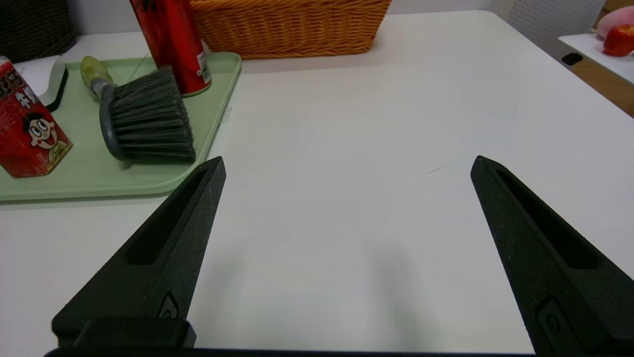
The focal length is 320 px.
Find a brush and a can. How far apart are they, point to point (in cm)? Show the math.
Brush: at (144, 120), depth ≈ 24.9 cm
Can: at (164, 15), depth ≈ 32.4 cm
Gap in the image plane ≈ 12.3 cm
Depth gap = 32.4 - 24.9 = 7.5 cm
Total distance = √(gap in the image plane² + depth gap²) = √(12.3² + 7.5²) = 14.4 cm
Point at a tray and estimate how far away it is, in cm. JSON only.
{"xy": [91, 175], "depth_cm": 27.3}
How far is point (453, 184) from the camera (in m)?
0.24
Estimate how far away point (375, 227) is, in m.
0.22
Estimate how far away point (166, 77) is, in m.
0.29
